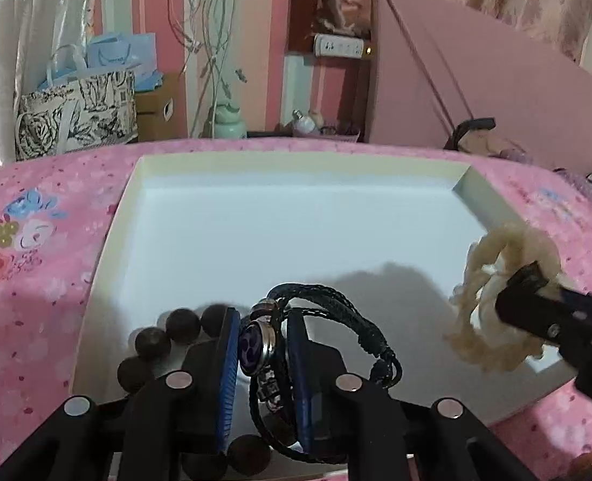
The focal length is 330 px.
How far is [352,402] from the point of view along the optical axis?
0.231 feet

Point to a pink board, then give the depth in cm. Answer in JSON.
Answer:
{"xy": [479, 77], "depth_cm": 85.8}

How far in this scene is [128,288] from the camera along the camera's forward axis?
18.6cm

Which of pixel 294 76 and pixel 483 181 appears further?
pixel 294 76

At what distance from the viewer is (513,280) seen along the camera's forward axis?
0.447ft

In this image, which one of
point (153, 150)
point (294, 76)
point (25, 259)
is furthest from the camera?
point (294, 76)

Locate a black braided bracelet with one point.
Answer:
[338,325]

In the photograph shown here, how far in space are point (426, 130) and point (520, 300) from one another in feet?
3.003

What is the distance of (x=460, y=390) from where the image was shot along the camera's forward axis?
0.525 ft

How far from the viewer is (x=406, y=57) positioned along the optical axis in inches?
31.12

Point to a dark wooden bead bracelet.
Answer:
(177, 330)

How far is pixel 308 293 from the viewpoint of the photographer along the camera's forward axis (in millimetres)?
131

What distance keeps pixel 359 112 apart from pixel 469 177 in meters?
0.719

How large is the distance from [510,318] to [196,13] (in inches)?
37.06

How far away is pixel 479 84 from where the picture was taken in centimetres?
87.0

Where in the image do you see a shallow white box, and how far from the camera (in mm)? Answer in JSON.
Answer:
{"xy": [295, 239], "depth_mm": 240}

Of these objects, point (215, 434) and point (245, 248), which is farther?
point (245, 248)

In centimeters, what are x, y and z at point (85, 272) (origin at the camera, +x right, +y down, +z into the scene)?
(-13.8, 2.2, 18.9)

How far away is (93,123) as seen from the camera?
0.476 meters

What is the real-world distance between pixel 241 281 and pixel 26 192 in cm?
20.8

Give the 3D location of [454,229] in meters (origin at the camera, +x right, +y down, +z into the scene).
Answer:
(0.142, -0.009, 0.275)
